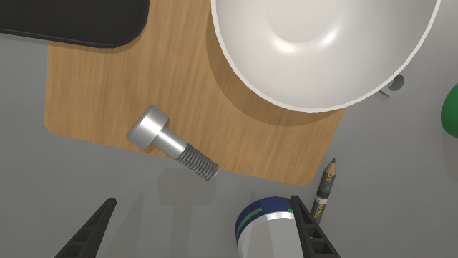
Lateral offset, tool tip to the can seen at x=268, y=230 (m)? 0.06 m right
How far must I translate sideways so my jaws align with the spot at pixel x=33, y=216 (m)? 0.19 m left
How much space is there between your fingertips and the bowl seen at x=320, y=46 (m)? approx. 0.17 m
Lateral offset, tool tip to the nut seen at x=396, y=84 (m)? 0.18 m right
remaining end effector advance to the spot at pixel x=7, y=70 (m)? approx. 0.11 m
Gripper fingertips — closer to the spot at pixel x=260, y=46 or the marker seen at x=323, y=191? the spot at pixel x=260, y=46
